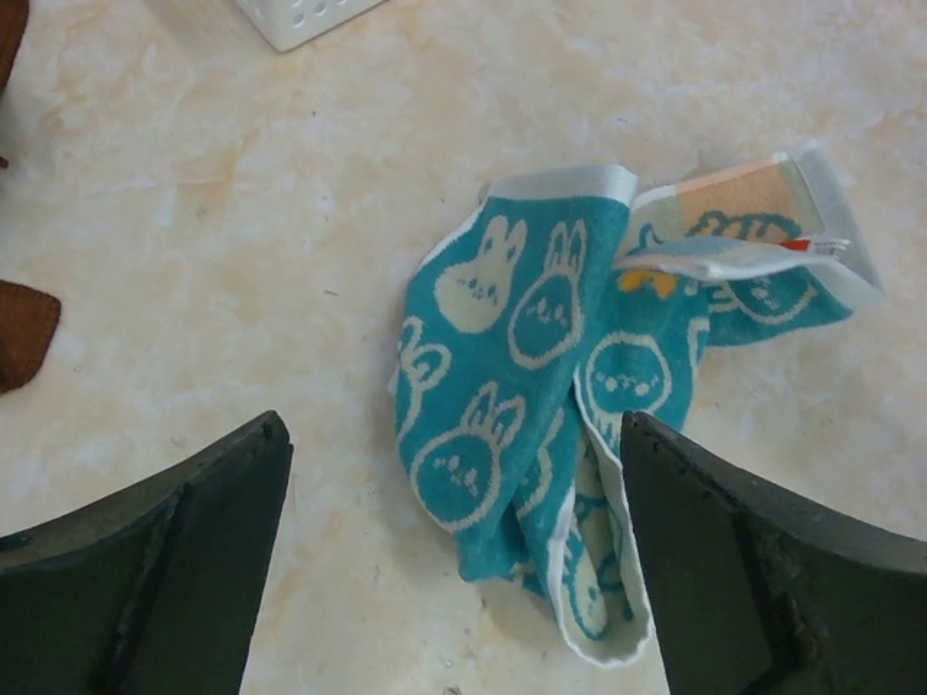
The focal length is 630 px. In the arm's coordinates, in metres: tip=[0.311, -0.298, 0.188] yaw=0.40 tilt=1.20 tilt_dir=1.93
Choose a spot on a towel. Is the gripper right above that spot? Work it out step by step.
Towel: at (556, 333)
Going straight down, the gripper lands at: (421, 487)
Gap right in the image ≈ 0.052 m
Gap up in the image ≈ 0.058 m
Image right, in the arm's axes = (cos(yaw), sin(yaw)) = (cos(0.40), sin(0.40)) = (0.921, 0.389)
Image up, in the arm's axes = (-sin(yaw), cos(yaw)) = (-0.389, 0.921)
Move = gap right × image right + gap up × image up = 0.052 × (0.921, 0.389) + 0.058 × (-0.389, 0.921) = (0.025, 0.074) m
Goal = tip + move = (0.311, -0.298) + (0.025, 0.074) = (0.336, -0.224) m
Length of the move = √(0.025² + 0.074²) = 0.078 m
Lined up (within 0.02 m)? 0.078 ≥ 0.02, so no
